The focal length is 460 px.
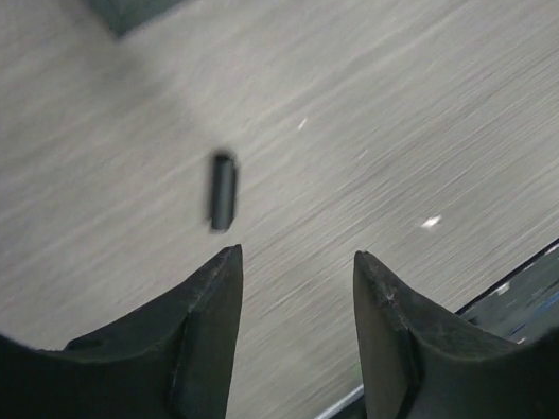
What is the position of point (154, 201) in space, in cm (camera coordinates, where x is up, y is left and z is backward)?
(0.5, 6.4, -24.1)

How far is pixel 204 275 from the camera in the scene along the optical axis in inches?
4.61

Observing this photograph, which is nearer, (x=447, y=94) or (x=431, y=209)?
(x=447, y=94)

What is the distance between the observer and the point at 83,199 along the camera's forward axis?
0.749 feet

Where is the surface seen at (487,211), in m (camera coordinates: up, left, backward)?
(-0.001, -0.155, -0.332)

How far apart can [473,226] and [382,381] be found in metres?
0.272

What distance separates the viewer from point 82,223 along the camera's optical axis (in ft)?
0.766

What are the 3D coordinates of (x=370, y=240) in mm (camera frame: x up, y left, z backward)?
(-20, -61, -304)

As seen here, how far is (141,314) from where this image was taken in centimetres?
9.2

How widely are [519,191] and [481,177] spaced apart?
44 mm

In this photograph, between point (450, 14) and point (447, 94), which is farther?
point (447, 94)

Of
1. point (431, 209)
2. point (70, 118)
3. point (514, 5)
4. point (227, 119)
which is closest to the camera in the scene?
point (70, 118)

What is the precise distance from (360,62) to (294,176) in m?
0.073

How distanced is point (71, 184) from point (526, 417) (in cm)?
22.2

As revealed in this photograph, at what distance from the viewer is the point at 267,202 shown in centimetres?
26.4

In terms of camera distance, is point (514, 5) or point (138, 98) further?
point (514, 5)

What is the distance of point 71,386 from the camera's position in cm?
4.7

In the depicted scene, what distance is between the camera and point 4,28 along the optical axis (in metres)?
0.187

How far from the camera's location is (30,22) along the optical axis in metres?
0.189

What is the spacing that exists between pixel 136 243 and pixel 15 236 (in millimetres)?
56

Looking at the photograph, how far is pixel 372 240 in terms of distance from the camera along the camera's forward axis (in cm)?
30.5

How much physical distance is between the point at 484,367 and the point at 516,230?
353 millimetres

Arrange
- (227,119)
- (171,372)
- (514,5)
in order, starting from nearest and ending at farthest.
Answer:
(171,372) → (227,119) → (514,5)
